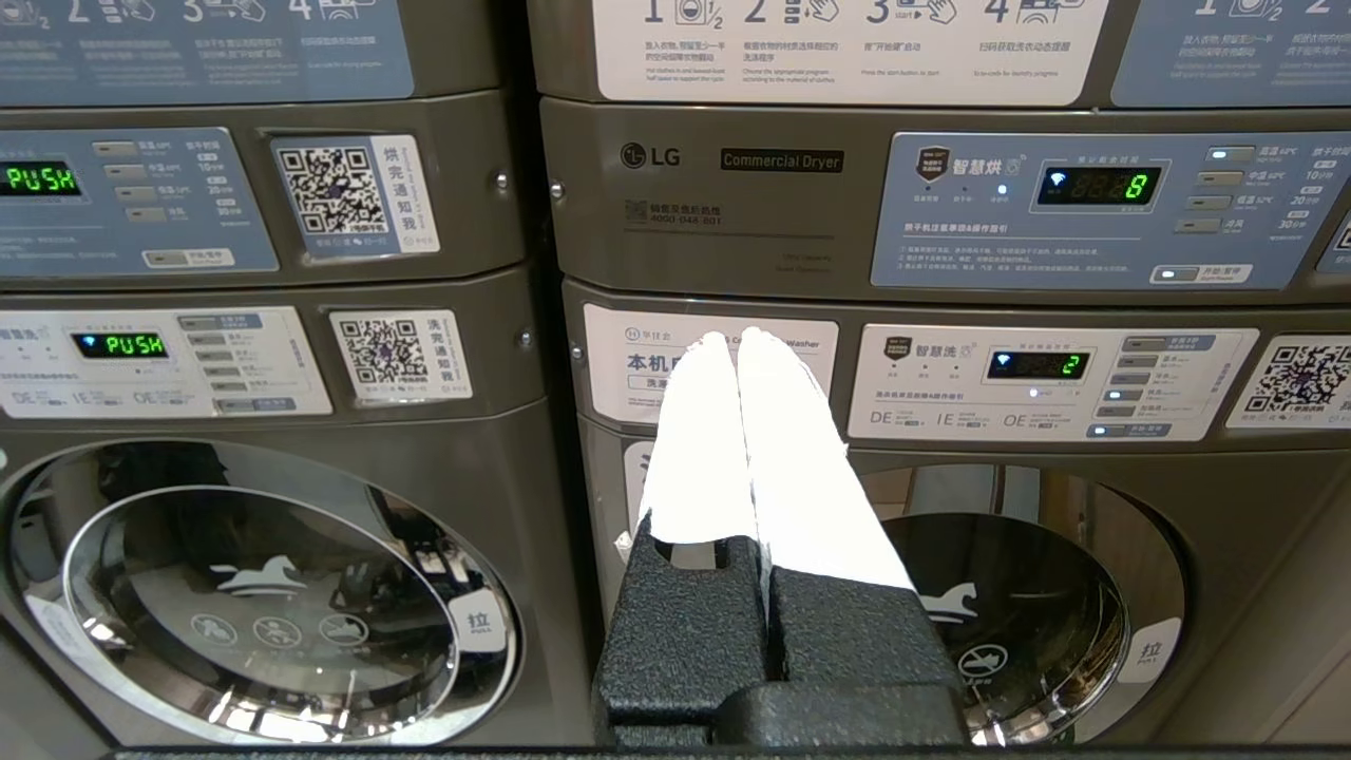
Query: What's the actual width across the square QR code sticker seen at (x=401, y=346) in cm? No need to be exact. Say it as you would aloud.
Result: Ten centimetres
